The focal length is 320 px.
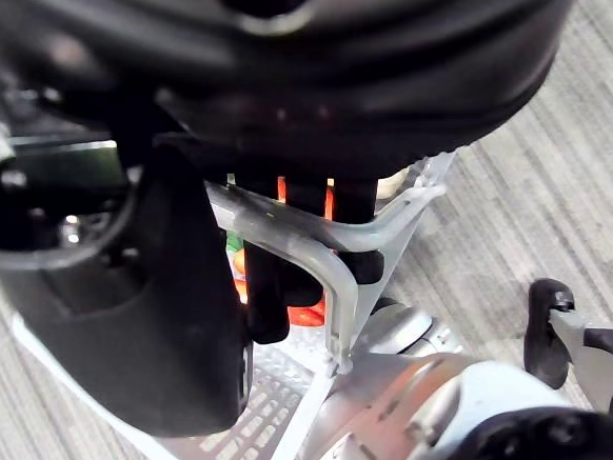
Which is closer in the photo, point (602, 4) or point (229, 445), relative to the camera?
point (229, 445)

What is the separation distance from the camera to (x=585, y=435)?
11.6 cm

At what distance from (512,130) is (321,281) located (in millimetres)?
648

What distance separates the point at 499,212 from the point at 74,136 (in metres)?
0.670

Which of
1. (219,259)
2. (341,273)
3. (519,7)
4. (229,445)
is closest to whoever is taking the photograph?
(519,7)

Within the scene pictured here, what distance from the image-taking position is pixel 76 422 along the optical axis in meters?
0.669

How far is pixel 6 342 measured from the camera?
2.325 feet

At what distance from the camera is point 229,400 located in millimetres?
80

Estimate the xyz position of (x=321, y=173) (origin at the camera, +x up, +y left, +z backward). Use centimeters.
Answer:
(1.3, -0.4, -7.5)

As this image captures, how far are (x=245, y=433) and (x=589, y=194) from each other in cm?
67.5

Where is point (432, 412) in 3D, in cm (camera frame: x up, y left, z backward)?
(-7.9, -5.4, -13.6)

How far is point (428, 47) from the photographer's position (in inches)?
1.64

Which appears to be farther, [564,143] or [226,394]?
[564,143]

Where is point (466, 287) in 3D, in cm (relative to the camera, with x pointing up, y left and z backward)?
(-11.1, -30.5, -59.9)

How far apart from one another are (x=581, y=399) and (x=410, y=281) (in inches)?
14.00

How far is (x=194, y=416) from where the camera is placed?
74 millimetres

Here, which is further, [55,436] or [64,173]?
[55,436]

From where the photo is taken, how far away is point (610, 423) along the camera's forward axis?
11.5 cm

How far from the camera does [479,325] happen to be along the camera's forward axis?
594 mm

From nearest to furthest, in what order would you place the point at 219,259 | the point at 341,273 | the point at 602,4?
the point at 219,259, the point at 341,273, the point at 602,4

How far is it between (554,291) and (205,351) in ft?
2.151

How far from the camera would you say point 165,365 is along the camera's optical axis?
2.40 inches

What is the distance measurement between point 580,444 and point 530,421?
1.7 cm
